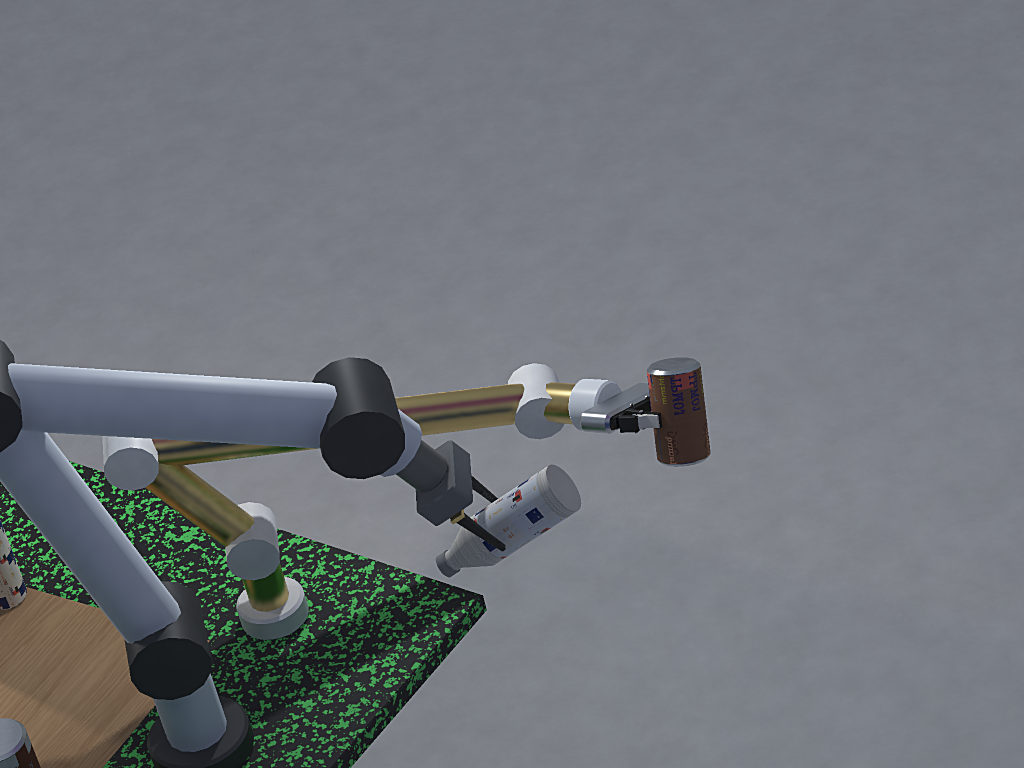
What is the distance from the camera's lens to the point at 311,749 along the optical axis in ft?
13.39

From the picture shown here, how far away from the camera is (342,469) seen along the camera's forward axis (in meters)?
3.84

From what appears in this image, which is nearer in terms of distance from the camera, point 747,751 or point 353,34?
point 747,751

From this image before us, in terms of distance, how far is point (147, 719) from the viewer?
4179mm

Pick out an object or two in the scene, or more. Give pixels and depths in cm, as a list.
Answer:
- can (679, 411): 412.3 cm

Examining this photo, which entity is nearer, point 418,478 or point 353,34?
point 418,478

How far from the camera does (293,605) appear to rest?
4.24 metres

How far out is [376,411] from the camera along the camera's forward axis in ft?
12.47

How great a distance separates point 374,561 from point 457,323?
1572 mm

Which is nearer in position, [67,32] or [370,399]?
[370,399]

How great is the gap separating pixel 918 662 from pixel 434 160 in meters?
1.67

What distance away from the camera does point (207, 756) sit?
405.6cm

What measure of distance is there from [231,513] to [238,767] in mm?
311

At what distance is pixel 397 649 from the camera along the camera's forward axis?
4191mm

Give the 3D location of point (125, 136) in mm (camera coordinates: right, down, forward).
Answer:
(-740, -474, 6517)

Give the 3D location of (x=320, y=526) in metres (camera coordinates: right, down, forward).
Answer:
(-0.310, 0.231, 5.512)

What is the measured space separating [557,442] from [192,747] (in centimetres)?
160.5

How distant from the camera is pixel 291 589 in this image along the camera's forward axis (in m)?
4.26
